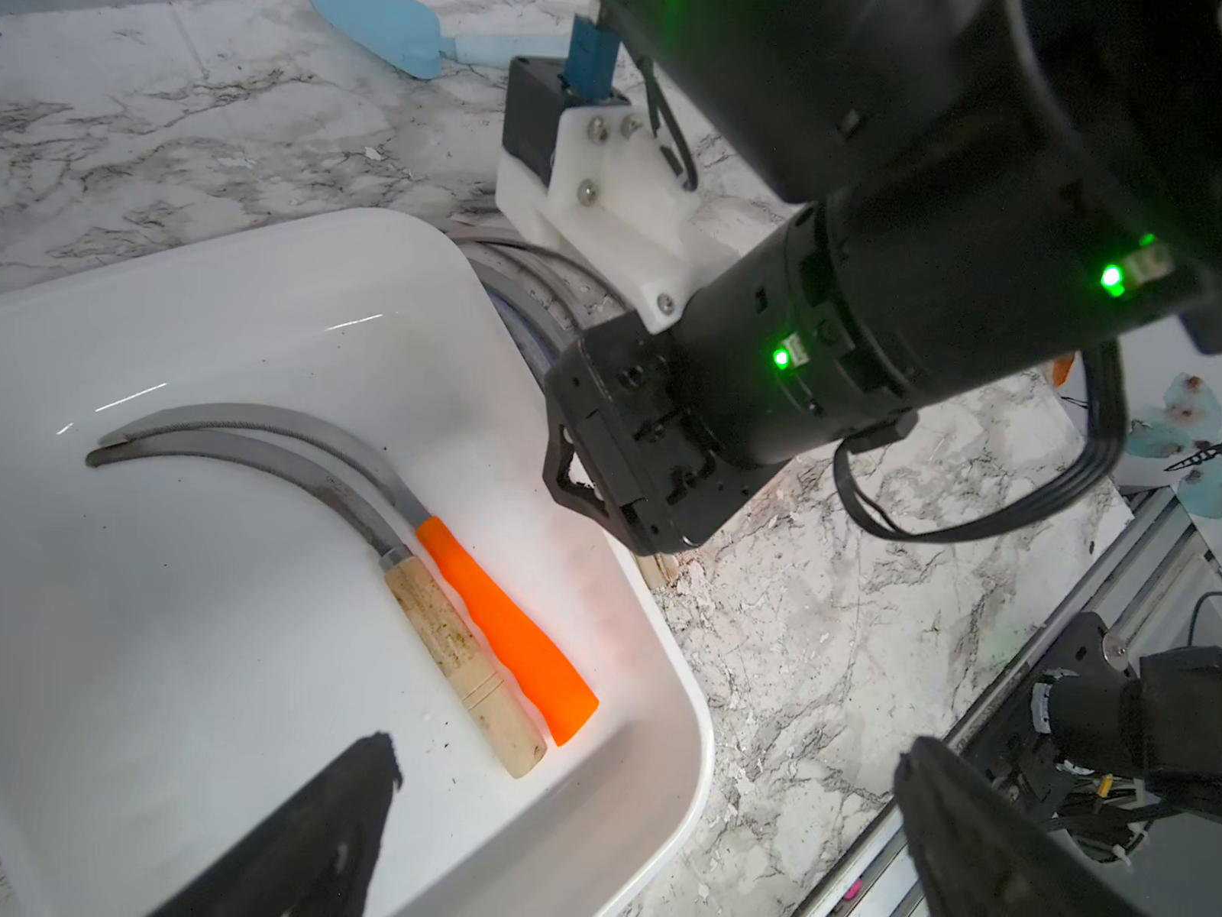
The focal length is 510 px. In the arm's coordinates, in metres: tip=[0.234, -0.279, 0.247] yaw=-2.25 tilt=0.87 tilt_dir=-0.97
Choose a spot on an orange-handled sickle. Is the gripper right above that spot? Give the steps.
Orange-handled sickle: pixel (551, 682)
Going straight down, the gripper lands at: (513, 696)
Offset right in the image ~ 0.021 m
Offset up in the image ~ 0.006 m
Image right, in the arm's axes = (cos(yaw), sin(yaw)) = (cos(-2.25), sin(-2.25)) = (-0.628, -0.778)
Image up, in the arm's axes = (-sin(yaw), cos(yaw)) = (0.778, -0.628)
Move = offset right * image right + offset up * image up = 0.021 * (-0.628, -0.778) + 0.006 * (0.778, -0.628) = (-0.009, -0.020) m
New position = tip + move = (0.234, -0.279) + (-0.009, -0.020) = (0.225, -0.299) m
Distance to move = sqrt((-0.009)**2 + (-0.020)**2) = 0.022 m
Lined up (within 0.02 m)? 0.022 >= 0.02, so no
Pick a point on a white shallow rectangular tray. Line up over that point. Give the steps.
White shallow rectangular tray: pixel (169, 641)
Going straight down, the gripper lands at: (513, 696)
Offset right in the image ~ -0.173 m
Offset up in the image ~ 0.027 m
Image right, in the arm's axes = (cos(yaw), sin(yaw)) = (cos(-2.25), sin(-2.25)) = (-0.628, -0.778)
Image up, in the arm's axes = (-sin(yaw), cos(yaw)) = (0.778, -0.628)
Move = offset right * image right + offset up * image up = -0.173 * (-0.628, -0.778) + 0.027 * (0.778, -0.628) = (0.130, 0.118) m
New position = tip + move = (0.234, -0.279) + (0.130, 0.118) = (0.364, -0.161) m
Distance to move = sqrt(0.130**2 + 0.118**2) = 0.176 m
Lined up before moving (within 0.02 m)? 0.176 >= 0.02, so no
